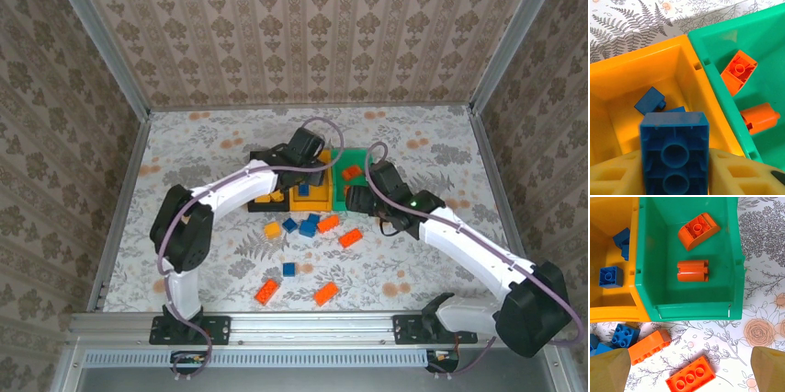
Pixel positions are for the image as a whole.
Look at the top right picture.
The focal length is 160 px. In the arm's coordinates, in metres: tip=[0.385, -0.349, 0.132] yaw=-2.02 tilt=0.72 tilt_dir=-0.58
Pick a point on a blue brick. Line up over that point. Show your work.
Blue brick: at (675, 152)
Where the gripper would land: (676, 155)
Offset right in the image ≈ -0.003 m
Offset up in the image ≈ 0.003 m
Image right, in the arm's axes = (cos(yaw), sin(yaw)) = (cos(-2.02), sin(-2.02)) = (-0.434, -0.901)
Image up, in the arm's axes = (-sin(yaw), cos(yaw)) = (0.901, -0.434)
Move = offset right × image right + offset up × image up = -0.003 × (-0.434, -0.901) + 0.003 × (0.901, -0.434) = (0.004, 0.001) m
Goal = tip + move = (0.385, -0.349) + (0.004, 0.001) = (0.389, -0.348) m
Length of the move = √(0.004² + 0.001²) = 0.004 m
Lined up to begin with (within 0.02 m)? 0.004 < 0.02, so yes
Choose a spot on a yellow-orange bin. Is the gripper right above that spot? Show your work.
Yellow-orange bin: at (627, 69)
Where the gripper would land: (676, 155)
Offset right in the image ≈ -0.041 m
Offset up in the image ≈ 0.073 m
Image right, in the arm's axes = (cos(yaw), sin(yaw)) = (cos(-2.02), sin(-2.02)) = (-0.434, -0.901)
Image up, in the arm's axes = (-sin(yaw), cos(yaw)) = (0.901, -0.434)
Move = offset right × image right + offset up × image up = -0.041 × (-0.434, -0.901) + 0.073 × (0.901, -0.434) = (0.084, 0.005) m
Goal = tip + move = (0.385, -0.349) + (0.084, 0.005) = (0.469, -0.344) m
Length of the move = √(0.084² + 0.005²) = 0.084 m
Lined up (within 0.02 m)? 0.084 ≥ 0.02, so no
